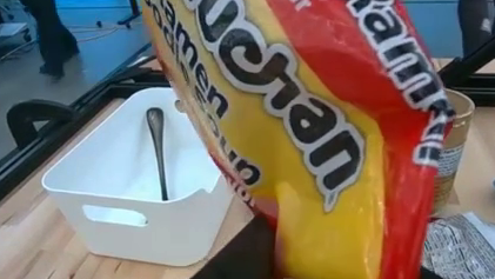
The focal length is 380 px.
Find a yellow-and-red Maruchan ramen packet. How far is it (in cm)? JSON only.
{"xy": [292, 54], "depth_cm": 7.9}
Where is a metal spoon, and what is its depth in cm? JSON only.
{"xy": [155, 118], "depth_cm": 45.0}
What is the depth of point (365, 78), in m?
0.072
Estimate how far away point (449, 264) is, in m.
0.266
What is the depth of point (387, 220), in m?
0.070
